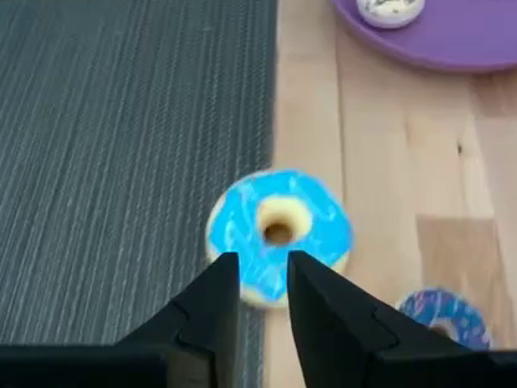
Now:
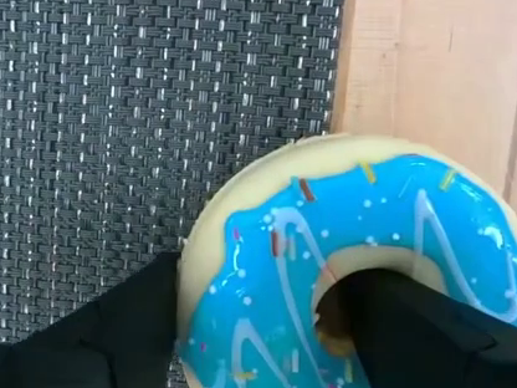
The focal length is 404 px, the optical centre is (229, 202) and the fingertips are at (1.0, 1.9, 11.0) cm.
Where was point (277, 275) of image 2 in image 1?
[241, 206]
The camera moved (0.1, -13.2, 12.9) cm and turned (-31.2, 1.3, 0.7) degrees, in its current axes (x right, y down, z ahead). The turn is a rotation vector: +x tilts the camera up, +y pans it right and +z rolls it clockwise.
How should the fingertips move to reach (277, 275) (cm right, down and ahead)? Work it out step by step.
Match in image 1: (241, 206)
Lens distortion: small
With the camera's turn undone = (241, 206) rotated by (31.2, -1.3, -0.7) degrees = (231, -37)
Disparity in y = -37 - 275 = -312 px
Pixels from centre = -37 - 202 = -239 px
Depth = (focal length × move down - pixels from centre × move ahead) / disparity = (404 × (-13.2) - (-239) × 12.9) / (-312) = (-5332.8 - (-3083.1)) / (-312) = -2249.7 / (-312) = 7.2 cm
Right of the camera = (x - centre x) × depth / focal length = (277 - 229) × 7.2 / 404 = 0.9 cm
Down from the camera = (y - centre y) × depth / focal length = (275 - 202) × 7.2 / 404 = 1.3 cm
From the fingertips = (right, down, depth) - fingertips = (0.9, 1.3, 7.2) - (1.0, 1.9, 11.0) = (-0.1, -0.6, -3.8) cm
Between the fingers? no
